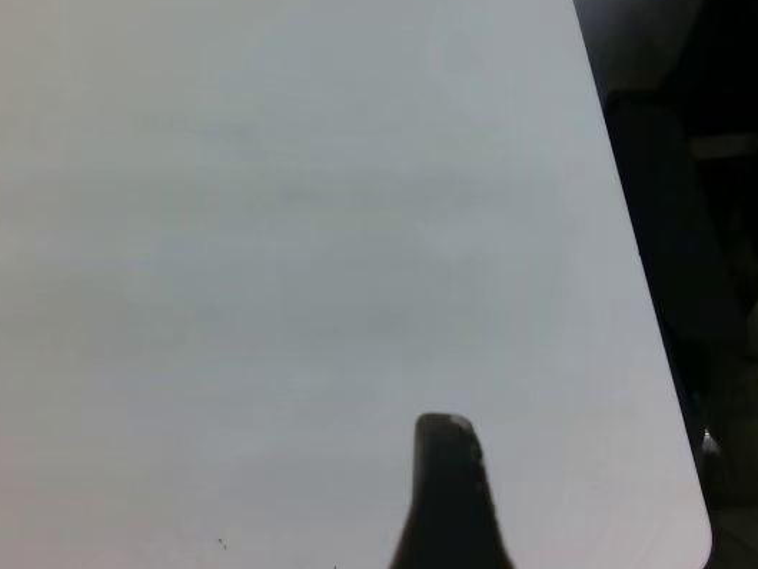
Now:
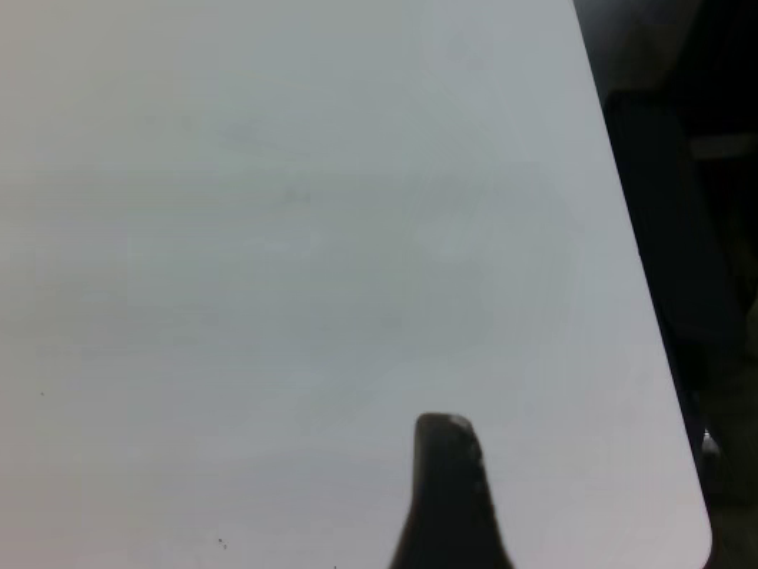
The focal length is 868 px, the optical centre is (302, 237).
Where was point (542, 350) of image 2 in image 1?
[542, 350]
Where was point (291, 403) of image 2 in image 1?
[290, 404]
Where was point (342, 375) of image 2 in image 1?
[341, 375]
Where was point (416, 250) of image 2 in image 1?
[416, 250]
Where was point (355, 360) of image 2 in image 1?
[354, 361]
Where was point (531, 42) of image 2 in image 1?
[530, 41]
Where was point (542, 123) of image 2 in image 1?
[542, 123]
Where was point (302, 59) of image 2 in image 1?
[301, 59]
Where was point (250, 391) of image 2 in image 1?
[249, 391]
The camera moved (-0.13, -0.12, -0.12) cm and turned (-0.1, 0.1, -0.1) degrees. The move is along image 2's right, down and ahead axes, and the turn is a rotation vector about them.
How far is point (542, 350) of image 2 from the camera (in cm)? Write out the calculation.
In image 1: (542, 350)
Lens distortion: small
With the camera's turn undone = (542, 350) rotated by (0.1, -0.1, 0.1) degrees = (540, 349)
Shift in x = 540 - 542 = -2 px, too small to triangulate
Depth by eye ≈ 50.2 cm
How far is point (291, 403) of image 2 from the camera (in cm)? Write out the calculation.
In image 1: (290, 404)
Lens distortion: small
With the camera's turn undone = (290, 404) rotated by (0.1, -0.1, 0.1) degrees = (288, 402)
Shift in x = 288 - 291 = -3 px, too small to triangulate
Depth by eye ≈ 48.2 cm
